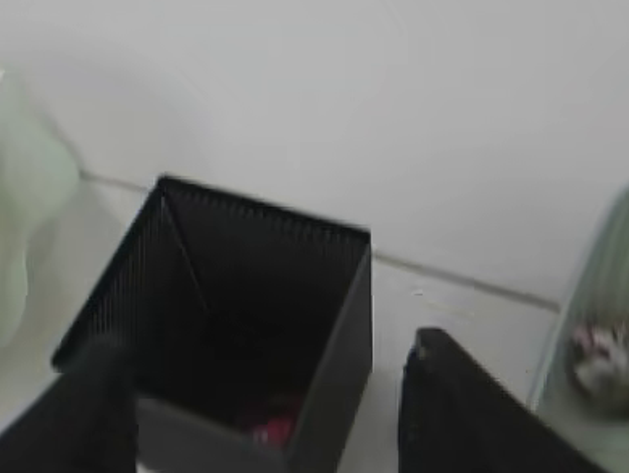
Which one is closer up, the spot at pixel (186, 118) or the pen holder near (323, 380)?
pen holder near (323, 380)
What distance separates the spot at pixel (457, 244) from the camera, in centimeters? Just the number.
35.4
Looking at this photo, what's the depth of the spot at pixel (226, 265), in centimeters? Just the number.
28.7
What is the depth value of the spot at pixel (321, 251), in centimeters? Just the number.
25.6
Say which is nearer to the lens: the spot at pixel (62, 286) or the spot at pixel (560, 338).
spot at pixel (560, 338)
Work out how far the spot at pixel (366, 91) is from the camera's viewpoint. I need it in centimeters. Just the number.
41.2
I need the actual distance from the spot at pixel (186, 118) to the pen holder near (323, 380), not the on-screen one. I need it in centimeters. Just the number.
22.7
